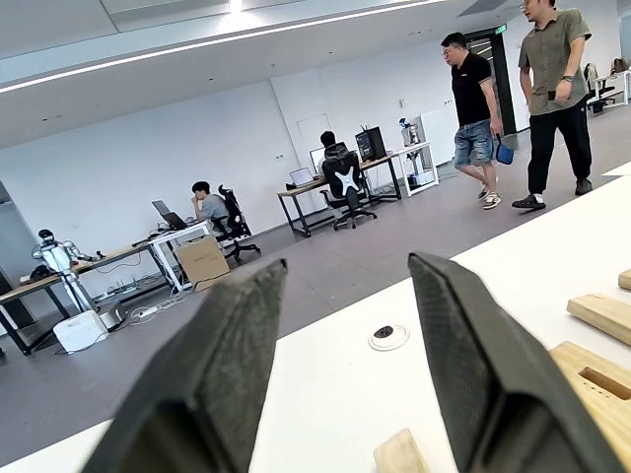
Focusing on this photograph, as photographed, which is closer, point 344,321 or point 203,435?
point 203,435

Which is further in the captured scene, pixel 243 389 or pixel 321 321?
pixel 321 321

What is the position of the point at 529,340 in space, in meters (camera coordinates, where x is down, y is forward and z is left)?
(0.017, 0.059, -0.039)

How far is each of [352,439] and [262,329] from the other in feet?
0.933

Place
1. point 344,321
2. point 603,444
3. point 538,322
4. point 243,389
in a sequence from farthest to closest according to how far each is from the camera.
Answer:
point 344,321 → point 538,322 → point 243,389 → point 603,444

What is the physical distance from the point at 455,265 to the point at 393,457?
261 mm

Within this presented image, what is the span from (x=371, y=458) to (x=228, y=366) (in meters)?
0.281

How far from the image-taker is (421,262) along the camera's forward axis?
8.5 centimetres

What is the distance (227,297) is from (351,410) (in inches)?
12.72

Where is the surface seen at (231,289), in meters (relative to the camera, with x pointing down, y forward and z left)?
(0.009, 0.070, 0.024)

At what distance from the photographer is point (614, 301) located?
13.35 inches

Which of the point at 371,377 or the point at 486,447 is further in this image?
the point at 371,377

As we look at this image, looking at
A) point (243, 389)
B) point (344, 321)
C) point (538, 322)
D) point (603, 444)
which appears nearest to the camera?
point (603, 444)

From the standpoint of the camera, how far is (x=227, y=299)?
6.7cm

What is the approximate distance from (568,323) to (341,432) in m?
0.292

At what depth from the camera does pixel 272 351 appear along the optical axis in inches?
3.37

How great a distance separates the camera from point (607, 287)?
39.4 centimetres

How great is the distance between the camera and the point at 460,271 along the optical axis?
7.4cm

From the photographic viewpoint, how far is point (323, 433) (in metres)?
0.321

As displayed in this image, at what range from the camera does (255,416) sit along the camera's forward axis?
7.3cm

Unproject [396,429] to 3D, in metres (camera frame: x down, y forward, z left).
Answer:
(0.178, 0.300, -0.064)

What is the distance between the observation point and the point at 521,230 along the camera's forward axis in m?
0.626

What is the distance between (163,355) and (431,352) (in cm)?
6.5
